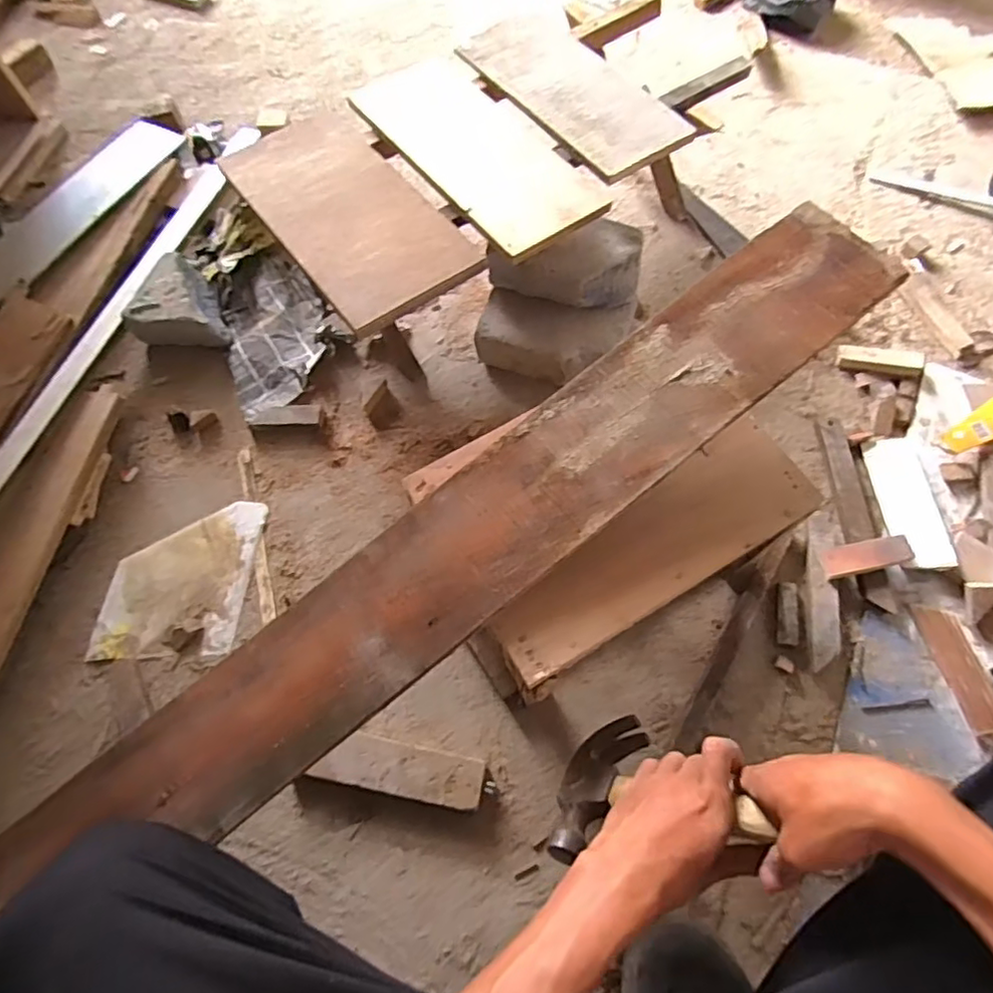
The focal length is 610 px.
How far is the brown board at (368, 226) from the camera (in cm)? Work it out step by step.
Opposite edges: (284, 129), (428, 303)
Actual span ≈ 27.9 cm
Span in pixels = √((428 - 284)² + (303 - 129)²) = 226 px
Distance = focal length · actual span / span in pixels = 610 · 27.9 / 226 = 75.3 cm
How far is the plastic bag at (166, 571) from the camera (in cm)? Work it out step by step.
Opposite edges: (85, 660), (266, 506)
Actual span ≈ 30.1 cm
Span in pixels = √((266 - 85)² + (660 - 506)²) = 238 px
Distance = focal length · actual span / span in pixels = 610 · 30.1 / 238 = 77.1 cm
